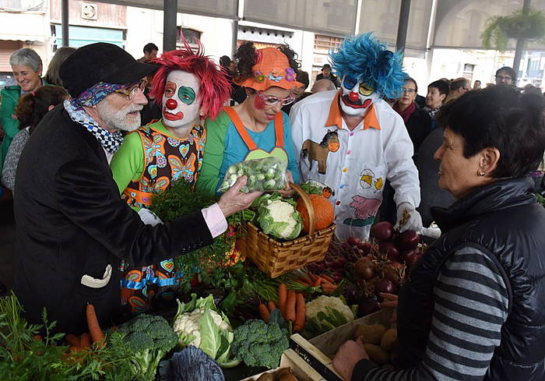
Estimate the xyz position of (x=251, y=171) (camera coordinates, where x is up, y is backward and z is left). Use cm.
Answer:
(9, -207, 9)

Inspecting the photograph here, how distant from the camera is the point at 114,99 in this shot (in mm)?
1706

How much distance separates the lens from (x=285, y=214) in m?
2.00

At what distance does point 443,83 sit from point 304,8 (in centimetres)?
441

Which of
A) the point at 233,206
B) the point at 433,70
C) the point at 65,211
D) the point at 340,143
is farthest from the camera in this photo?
the point at 433,70

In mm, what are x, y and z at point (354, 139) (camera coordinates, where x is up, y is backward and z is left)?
(334, -2959, -534)

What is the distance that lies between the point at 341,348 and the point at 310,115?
178 centimetres

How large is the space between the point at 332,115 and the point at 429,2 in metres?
9.66

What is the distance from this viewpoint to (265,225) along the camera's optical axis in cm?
200

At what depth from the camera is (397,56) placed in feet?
9.11

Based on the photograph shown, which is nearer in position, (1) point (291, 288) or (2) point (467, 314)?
(2) point (467, 314)

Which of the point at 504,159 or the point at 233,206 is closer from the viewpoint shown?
the point at 504,159

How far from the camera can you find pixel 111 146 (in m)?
1.74

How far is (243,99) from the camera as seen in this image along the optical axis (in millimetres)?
6027

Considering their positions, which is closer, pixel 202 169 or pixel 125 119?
pixel 125 119

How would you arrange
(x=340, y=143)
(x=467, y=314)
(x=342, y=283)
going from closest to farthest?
(x=467, y=314) → (x=342, y=283) → (x=340, y=143)

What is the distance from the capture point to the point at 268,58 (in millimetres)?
2484

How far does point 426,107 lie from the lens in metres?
5.98

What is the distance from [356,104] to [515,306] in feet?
6.27

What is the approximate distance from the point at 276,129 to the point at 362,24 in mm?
8730

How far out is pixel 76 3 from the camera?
36.7 ft

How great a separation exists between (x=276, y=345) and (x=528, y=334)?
2.76 ft

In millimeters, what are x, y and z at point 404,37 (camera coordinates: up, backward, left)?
(2850, -8508, -2465)
